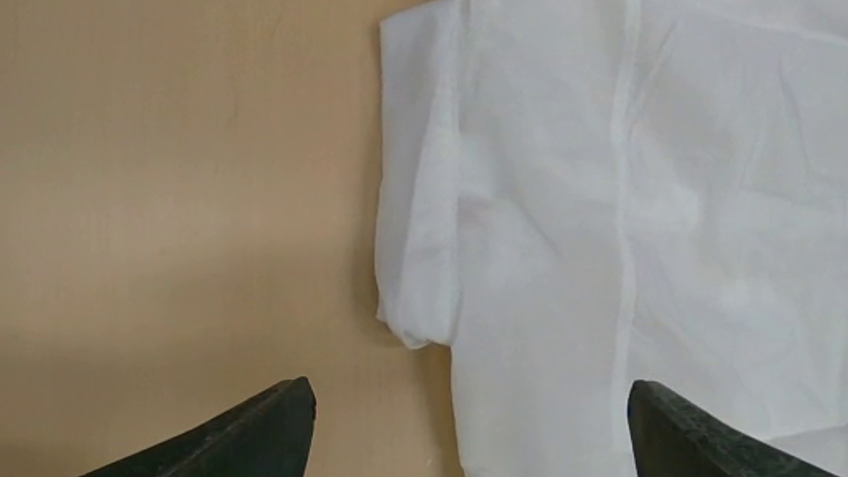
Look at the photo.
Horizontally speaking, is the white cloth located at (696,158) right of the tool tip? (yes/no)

Yes.

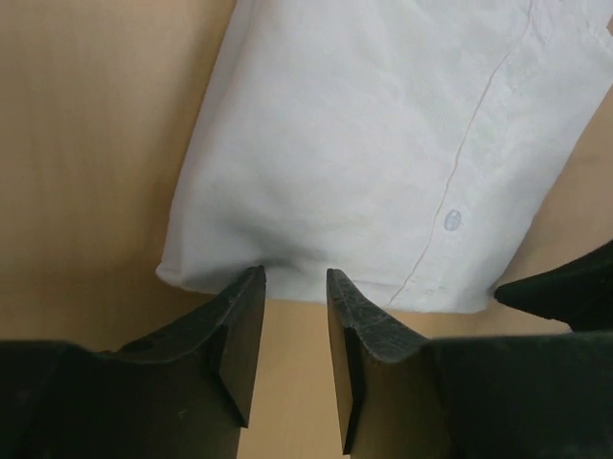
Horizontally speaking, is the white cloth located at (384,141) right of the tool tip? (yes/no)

Yes.

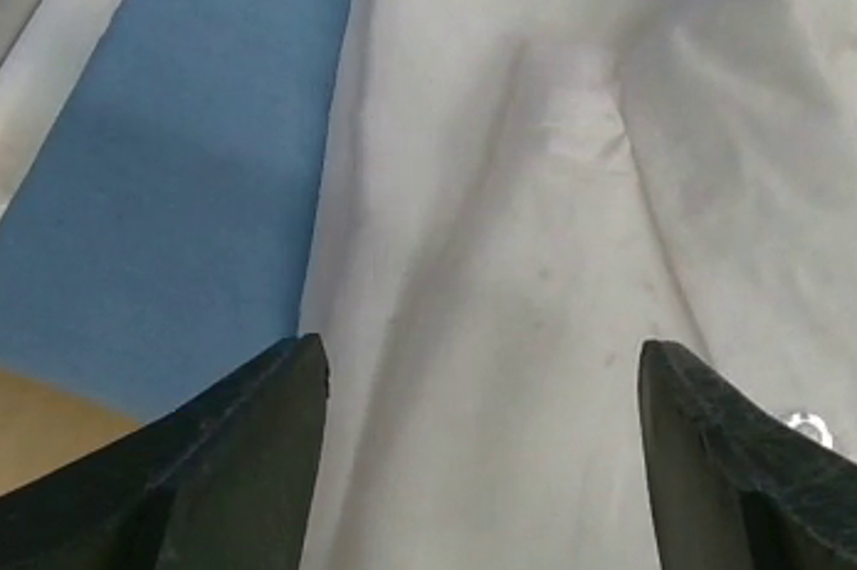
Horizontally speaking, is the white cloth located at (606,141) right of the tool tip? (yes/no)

Yes.

